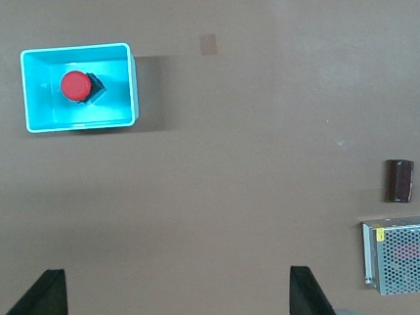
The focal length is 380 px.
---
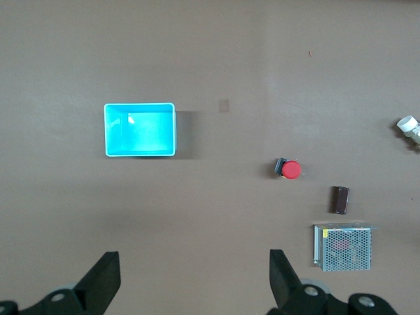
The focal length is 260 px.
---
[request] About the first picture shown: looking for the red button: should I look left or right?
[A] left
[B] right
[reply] A
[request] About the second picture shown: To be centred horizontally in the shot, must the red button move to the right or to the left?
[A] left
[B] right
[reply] A
